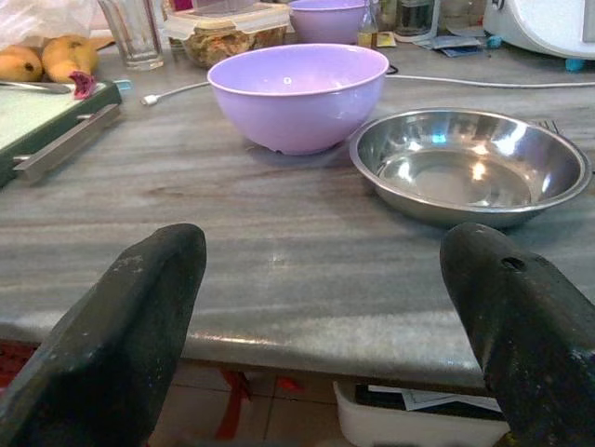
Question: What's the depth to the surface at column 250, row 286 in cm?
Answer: 19.9 centimeters

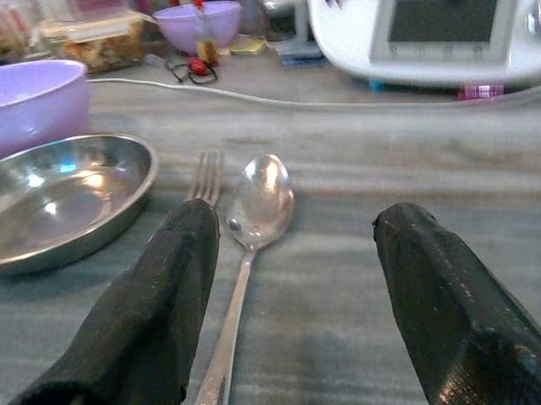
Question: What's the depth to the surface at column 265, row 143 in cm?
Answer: 28.9 centimeters

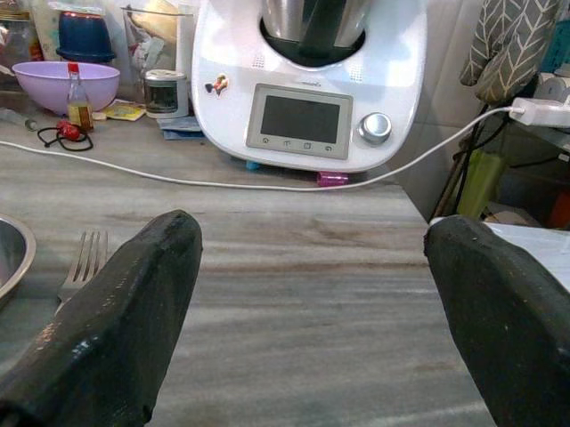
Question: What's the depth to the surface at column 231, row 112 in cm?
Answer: 43.4 centimeters

